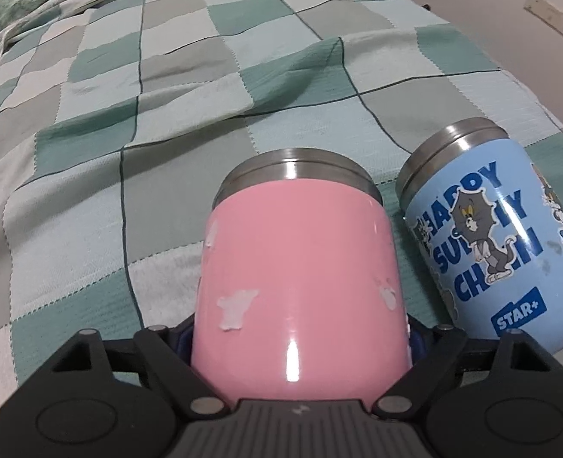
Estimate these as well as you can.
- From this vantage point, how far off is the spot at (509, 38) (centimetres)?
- Around 93.5 cm.
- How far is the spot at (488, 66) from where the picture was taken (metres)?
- Around 0.277 m.
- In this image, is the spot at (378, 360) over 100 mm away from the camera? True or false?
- False.
